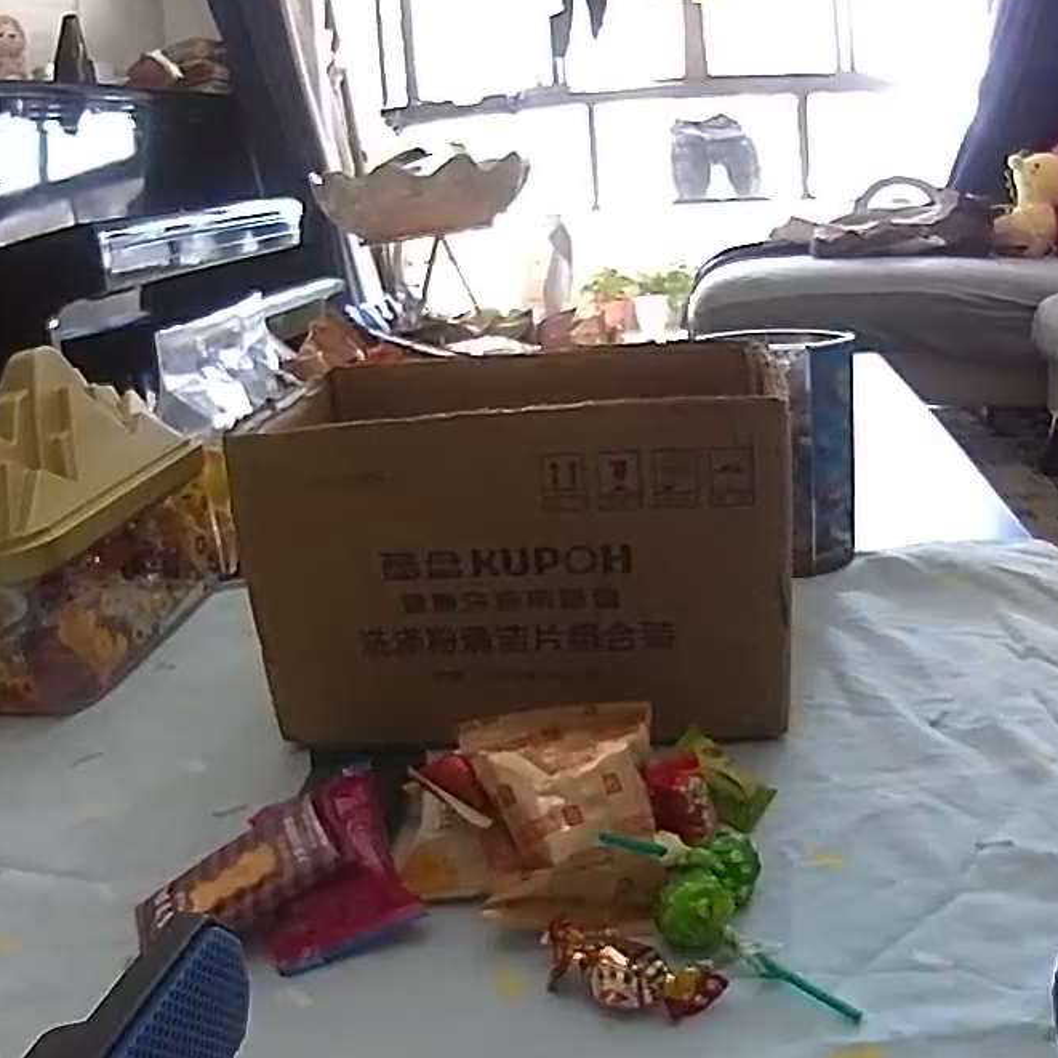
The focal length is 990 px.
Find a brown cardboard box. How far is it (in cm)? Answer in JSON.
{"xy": [508, 530], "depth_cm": 38.2}
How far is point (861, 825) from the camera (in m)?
0.362
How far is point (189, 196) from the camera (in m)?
2.401
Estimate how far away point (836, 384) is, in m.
0.549
